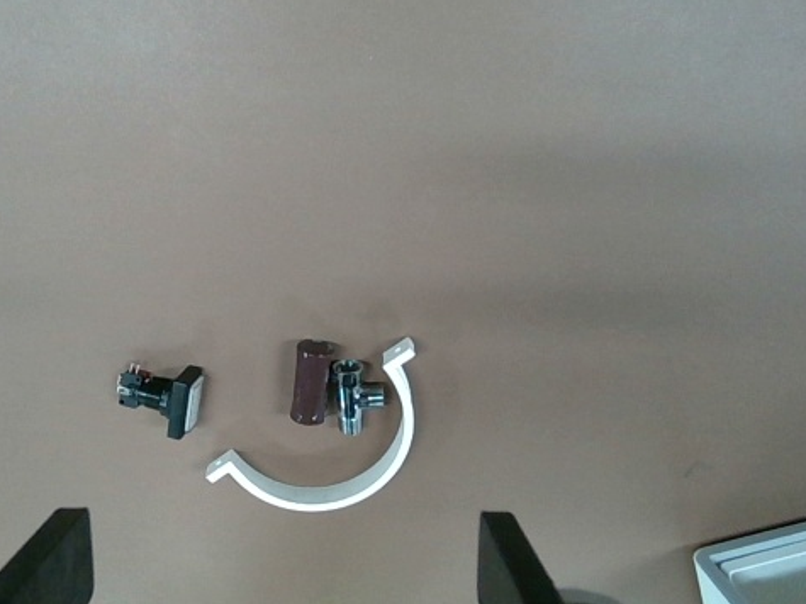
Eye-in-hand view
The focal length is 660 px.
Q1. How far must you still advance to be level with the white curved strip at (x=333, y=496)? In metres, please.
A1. approx. 0.368 m

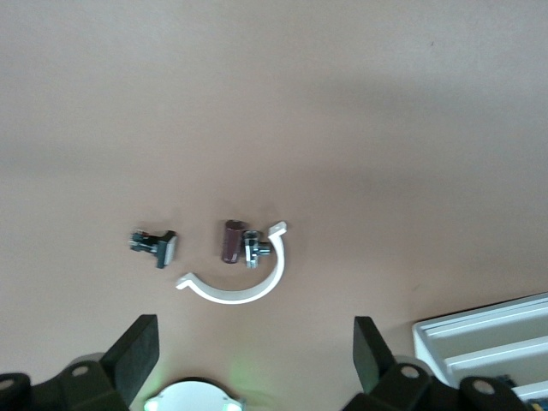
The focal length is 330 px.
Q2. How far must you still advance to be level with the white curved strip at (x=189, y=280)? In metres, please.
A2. approx. 0.352 m

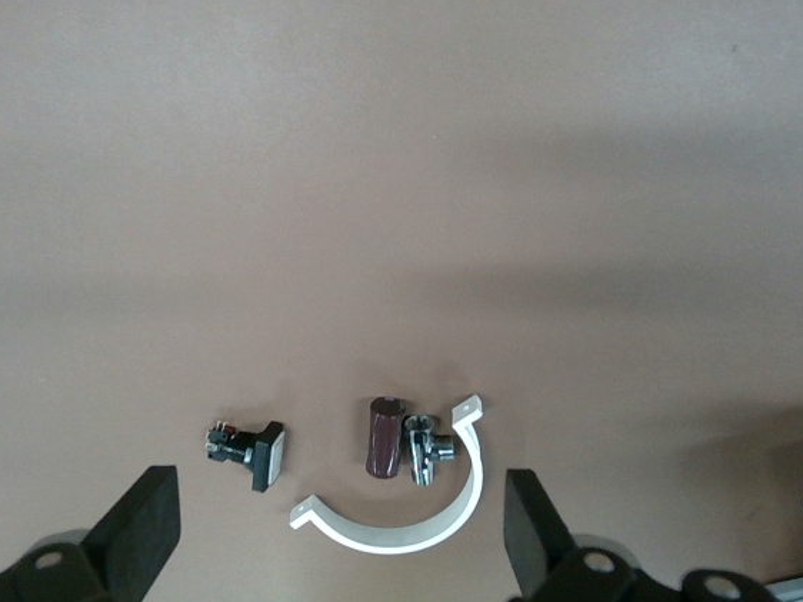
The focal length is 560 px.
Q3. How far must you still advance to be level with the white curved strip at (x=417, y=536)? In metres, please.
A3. approx. 0.307 m

